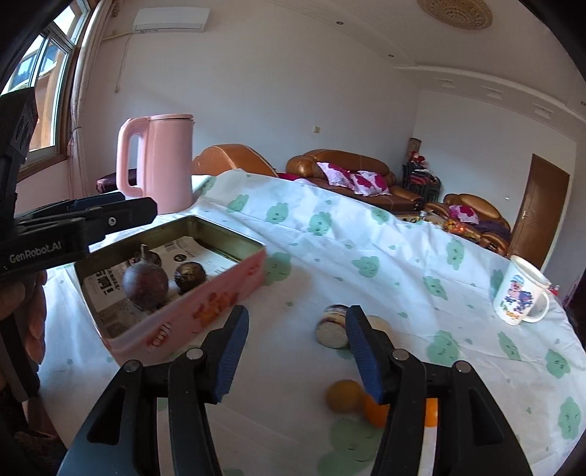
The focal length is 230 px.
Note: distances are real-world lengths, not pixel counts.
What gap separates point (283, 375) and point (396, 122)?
458.8 cm

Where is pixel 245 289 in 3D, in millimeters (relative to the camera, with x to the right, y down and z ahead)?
(-54, 40, 238)

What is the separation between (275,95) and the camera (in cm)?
220.8

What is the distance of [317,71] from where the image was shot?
89.71 inches

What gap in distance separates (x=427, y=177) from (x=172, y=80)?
162.30 inches

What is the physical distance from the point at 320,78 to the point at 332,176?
1467 mm

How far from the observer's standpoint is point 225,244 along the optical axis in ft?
1.01

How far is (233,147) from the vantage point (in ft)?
4.63

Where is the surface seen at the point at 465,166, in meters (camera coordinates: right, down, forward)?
(3.171, -1.599, 3.081)

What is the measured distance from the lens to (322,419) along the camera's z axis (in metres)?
0.13

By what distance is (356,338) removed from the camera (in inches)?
3.80

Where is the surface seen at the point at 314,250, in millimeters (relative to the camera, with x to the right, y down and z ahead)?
(30, -3, 367)

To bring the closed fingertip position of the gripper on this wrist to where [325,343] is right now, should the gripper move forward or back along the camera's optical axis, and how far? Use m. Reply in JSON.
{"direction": "forward", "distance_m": 0.069}

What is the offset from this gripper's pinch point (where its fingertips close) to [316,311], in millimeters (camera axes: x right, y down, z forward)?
(22, 29, 113)

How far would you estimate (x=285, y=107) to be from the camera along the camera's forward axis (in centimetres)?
235.6

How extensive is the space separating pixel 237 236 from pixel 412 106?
5.04 metres

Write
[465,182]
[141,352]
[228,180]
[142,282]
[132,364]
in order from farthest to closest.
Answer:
[465,182] > [228,180] > [142,282] > [141,352] > [132,364]

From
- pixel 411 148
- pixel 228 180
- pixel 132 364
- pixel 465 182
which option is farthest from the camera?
pixel 411 148

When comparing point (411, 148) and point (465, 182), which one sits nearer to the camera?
point (465, 182)

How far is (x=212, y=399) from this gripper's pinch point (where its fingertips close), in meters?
0.08

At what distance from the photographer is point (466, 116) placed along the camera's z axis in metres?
2.74

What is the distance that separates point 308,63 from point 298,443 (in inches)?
129.80

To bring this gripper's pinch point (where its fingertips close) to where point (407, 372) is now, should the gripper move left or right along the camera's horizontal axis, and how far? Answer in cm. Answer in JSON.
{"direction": "right", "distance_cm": 3.8}

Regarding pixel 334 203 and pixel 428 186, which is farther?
pixel 428 186

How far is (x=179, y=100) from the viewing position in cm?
168.2

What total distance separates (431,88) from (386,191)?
2869 millimetres

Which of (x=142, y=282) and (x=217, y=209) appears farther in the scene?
(x=217, y=209)
